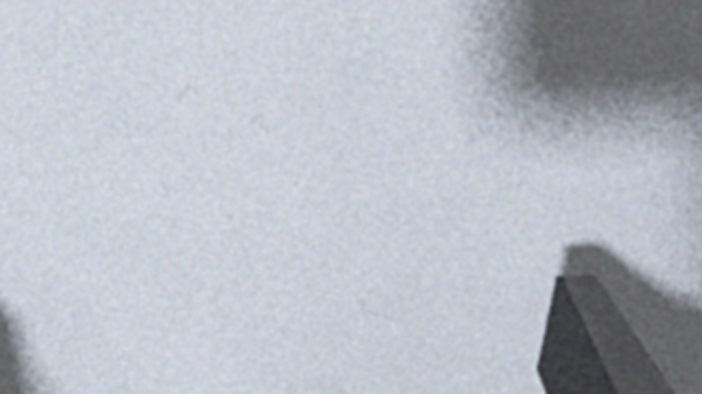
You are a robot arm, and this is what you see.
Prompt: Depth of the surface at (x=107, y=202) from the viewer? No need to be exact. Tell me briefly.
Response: Approximately 0.12 m.

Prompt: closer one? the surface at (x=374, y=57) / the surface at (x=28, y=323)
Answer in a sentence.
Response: The nearer one is the surface at (x=374, y=57).

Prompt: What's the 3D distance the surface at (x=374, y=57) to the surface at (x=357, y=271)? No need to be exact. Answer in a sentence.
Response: My estimate is 0.04 m.

